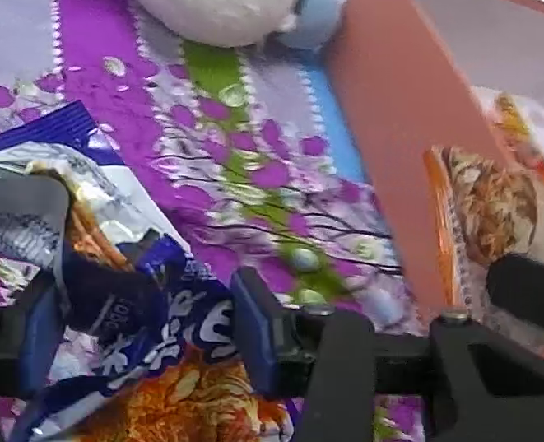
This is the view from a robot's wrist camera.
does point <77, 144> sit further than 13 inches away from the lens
No.
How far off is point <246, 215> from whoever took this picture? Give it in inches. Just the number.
15.0
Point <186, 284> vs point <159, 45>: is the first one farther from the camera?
No.
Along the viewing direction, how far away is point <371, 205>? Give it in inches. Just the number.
17.3
